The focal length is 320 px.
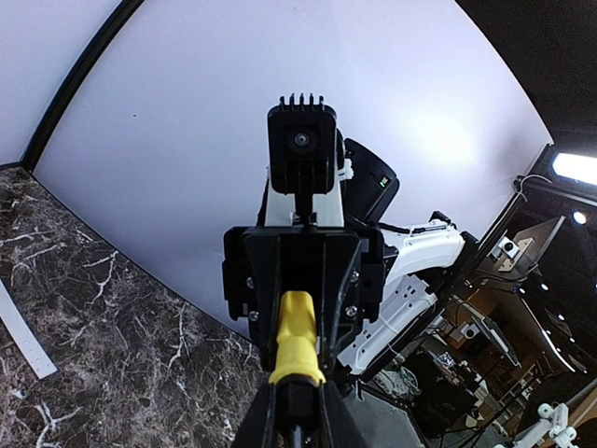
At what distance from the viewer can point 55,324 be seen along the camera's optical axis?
32.9 centimetres

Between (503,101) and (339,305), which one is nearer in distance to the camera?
(339,305)

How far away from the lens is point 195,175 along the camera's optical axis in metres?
0.635

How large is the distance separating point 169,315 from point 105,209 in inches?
11.26

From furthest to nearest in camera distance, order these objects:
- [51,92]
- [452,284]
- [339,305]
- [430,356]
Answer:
[430,356] → [51,92] → [452,284] → [339,305]

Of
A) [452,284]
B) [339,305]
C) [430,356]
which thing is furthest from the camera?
[430,356]

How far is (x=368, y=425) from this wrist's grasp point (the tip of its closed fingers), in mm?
746

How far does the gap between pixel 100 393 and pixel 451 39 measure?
942mm

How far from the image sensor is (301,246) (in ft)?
0.606

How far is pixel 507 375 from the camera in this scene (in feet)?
11.518

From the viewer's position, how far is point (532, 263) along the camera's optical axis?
60.4 cm

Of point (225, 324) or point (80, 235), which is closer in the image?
point (80, 235)

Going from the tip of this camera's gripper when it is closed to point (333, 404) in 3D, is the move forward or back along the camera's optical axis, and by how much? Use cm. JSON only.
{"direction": "back", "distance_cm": 1.7}

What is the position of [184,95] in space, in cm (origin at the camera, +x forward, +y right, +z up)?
(59.1, -21.7, 26.4)

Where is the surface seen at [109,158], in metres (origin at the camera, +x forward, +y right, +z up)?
(0.602, -0.389, 0.144)

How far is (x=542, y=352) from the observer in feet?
11.240

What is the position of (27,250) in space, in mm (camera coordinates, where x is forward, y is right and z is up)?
(377, -406, -39)

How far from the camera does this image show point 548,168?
1.949 feet

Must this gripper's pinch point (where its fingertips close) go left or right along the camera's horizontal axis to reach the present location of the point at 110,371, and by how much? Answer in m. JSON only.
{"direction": "left", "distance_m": 0.239}

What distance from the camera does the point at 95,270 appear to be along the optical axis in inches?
18.98

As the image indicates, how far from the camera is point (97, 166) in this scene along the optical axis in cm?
60.3

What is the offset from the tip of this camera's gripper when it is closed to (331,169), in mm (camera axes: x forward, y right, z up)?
(84, 20, 85)

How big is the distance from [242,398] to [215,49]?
2.162 ft

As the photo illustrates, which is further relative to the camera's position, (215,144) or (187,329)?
(215,144)

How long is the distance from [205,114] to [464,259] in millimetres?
543

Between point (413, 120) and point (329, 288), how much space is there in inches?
24.83

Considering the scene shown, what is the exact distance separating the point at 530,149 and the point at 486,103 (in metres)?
0.208
